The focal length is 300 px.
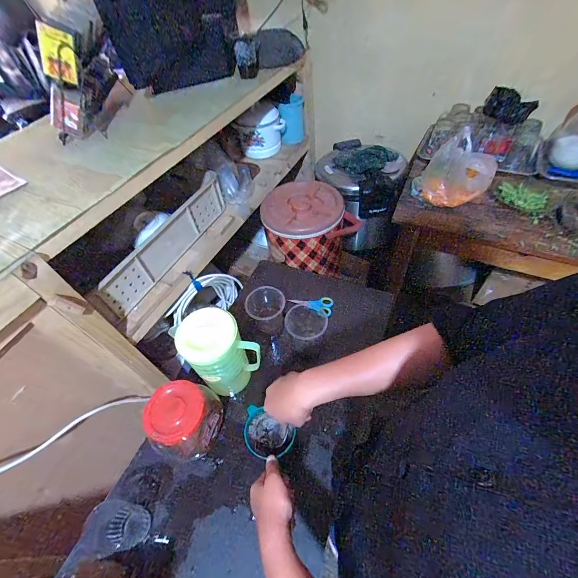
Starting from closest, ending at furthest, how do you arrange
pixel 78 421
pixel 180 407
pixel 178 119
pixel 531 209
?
pixel 180 407 → pixel 78 421 → pixel 531 209 → pixel 178 119

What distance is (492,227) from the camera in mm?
909

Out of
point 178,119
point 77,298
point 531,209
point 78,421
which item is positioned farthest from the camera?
point 178,119

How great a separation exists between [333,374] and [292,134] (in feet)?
4.234

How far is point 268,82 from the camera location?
1121 millimetres

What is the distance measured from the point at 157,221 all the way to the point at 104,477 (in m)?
0.777

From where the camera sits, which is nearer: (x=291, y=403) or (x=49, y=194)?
(x=291, y=403)

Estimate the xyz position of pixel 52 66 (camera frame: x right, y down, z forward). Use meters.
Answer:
(-0.559, -0.527, 0.720)

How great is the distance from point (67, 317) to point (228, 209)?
631 mm

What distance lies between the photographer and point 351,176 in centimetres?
115.7

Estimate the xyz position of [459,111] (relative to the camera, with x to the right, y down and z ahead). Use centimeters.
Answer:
(61.5, -64.2, 109.9)

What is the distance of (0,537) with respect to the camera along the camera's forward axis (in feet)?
2.252

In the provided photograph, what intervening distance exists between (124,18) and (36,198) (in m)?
0.663

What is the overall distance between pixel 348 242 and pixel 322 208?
0.149 meters

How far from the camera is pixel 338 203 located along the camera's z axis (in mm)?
987

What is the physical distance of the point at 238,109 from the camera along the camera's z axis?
117.9cm

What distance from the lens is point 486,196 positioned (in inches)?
38.18

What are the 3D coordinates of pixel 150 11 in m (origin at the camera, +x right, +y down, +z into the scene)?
(-0.415, -0.829, 0.908)

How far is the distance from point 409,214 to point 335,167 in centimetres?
40.9

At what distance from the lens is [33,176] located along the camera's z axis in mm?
765

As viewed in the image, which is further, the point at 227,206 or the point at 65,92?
the point at 227,206

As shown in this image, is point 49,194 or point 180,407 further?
point 49,194

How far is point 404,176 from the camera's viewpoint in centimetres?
115.7
